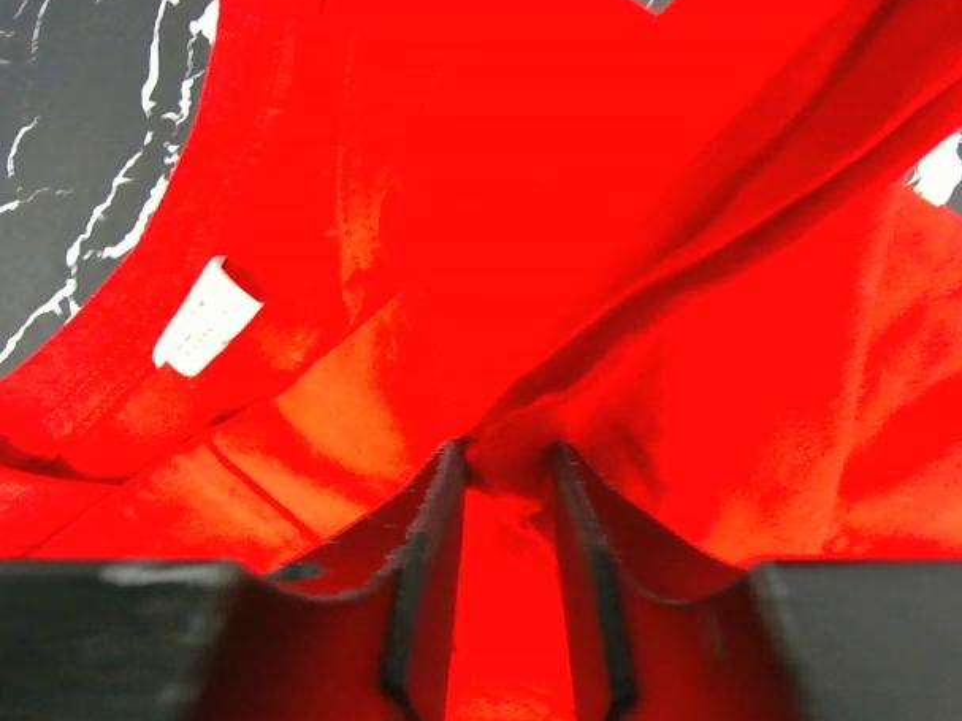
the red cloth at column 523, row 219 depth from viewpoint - 16 cm
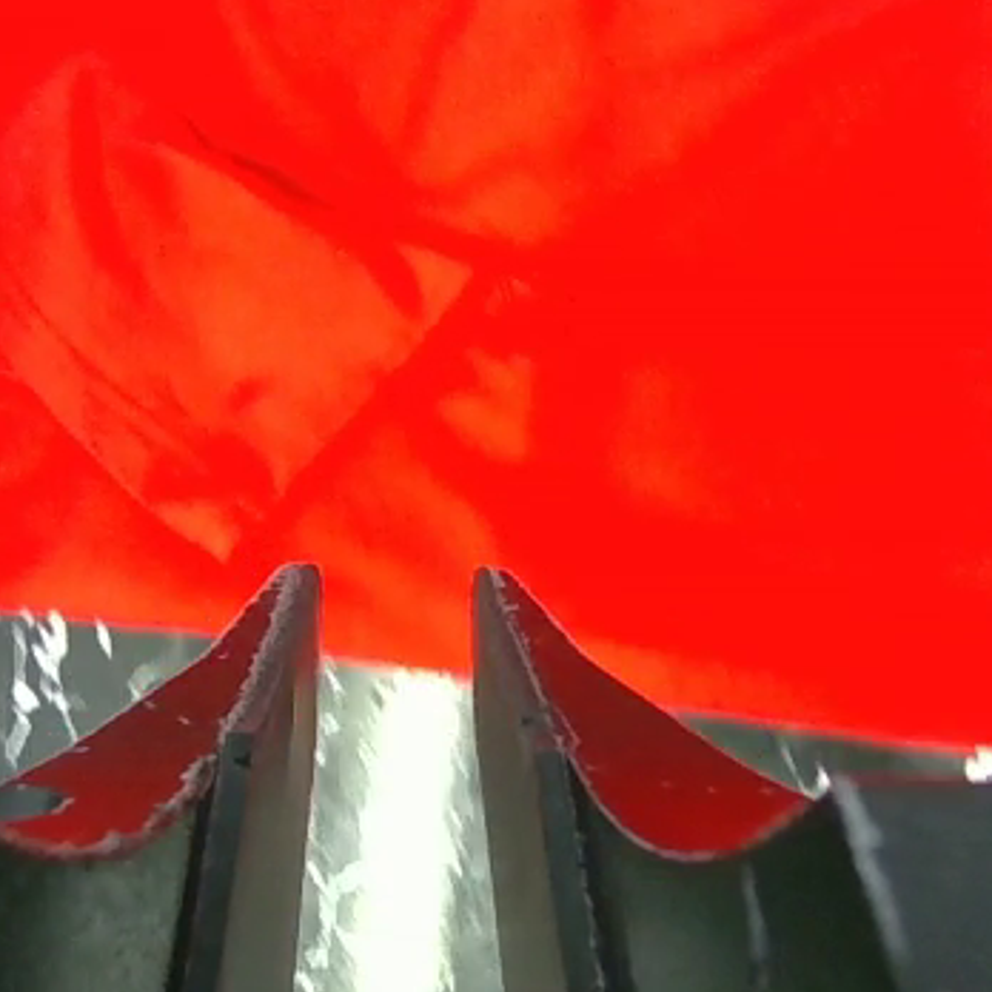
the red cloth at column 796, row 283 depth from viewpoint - 29 cm
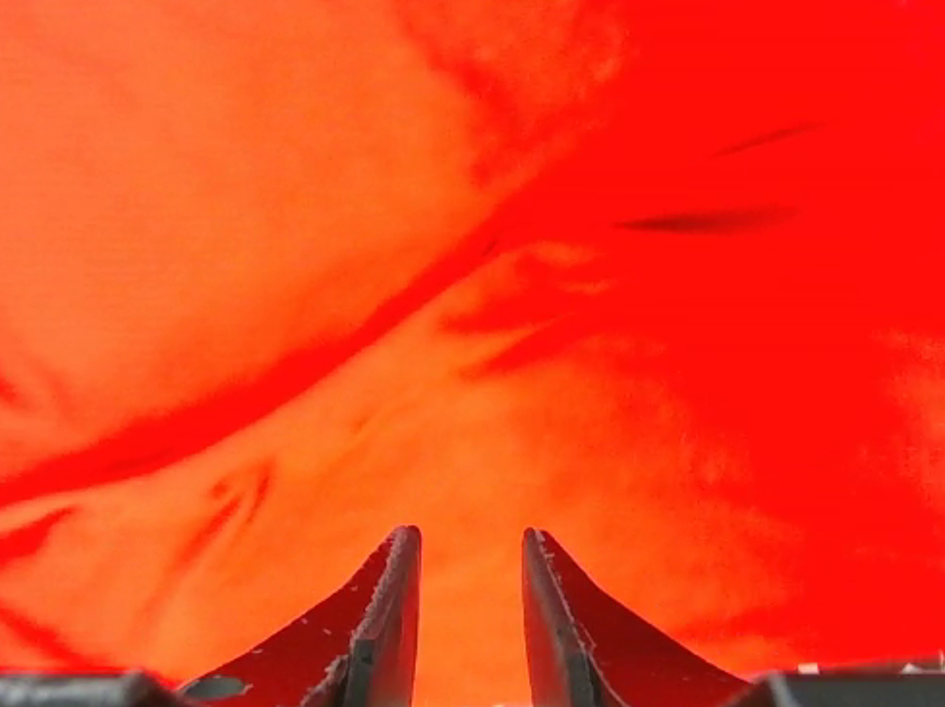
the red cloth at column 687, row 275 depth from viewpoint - 22 cm
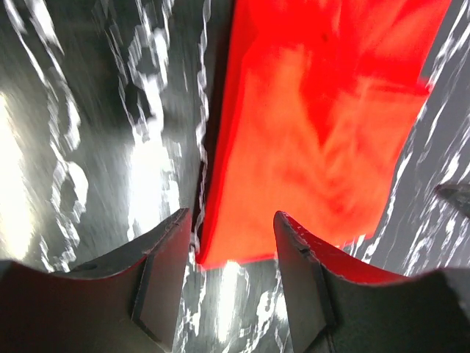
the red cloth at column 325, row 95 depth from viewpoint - 24 cm
